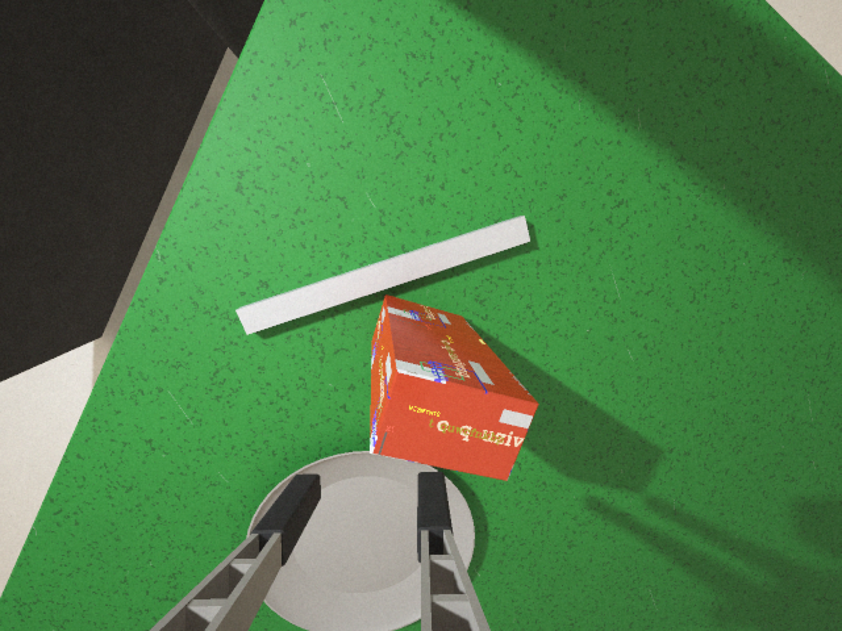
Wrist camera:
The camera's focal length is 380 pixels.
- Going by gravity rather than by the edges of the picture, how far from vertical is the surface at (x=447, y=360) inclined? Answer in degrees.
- About 0°.
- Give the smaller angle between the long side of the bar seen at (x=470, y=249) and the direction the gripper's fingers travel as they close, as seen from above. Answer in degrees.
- About 16°.
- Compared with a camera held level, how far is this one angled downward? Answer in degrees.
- About 74°.
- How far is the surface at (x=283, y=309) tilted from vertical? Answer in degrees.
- About 90°.
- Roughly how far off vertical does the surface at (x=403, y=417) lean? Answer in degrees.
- About 90°.
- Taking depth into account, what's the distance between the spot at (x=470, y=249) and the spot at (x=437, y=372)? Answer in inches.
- About 5 inches.
